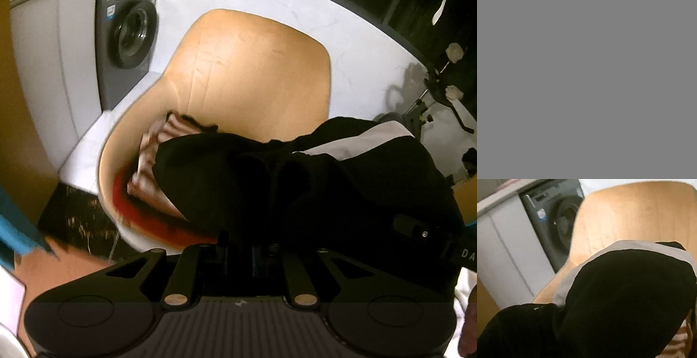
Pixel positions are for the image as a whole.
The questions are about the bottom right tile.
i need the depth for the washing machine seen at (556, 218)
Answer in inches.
It's 61.7 inches away.

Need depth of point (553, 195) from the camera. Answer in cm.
Roughly 154.0 centimetres from the viewpoint.

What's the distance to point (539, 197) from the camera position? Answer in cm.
Roughly 142.7 centimetres from the viewpoint.

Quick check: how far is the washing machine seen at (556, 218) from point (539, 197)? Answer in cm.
It comes to 22.4 centimetres.

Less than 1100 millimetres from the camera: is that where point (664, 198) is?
Yes

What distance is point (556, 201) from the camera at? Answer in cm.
Point (556, 201) sits about 157.4 centimetres away.

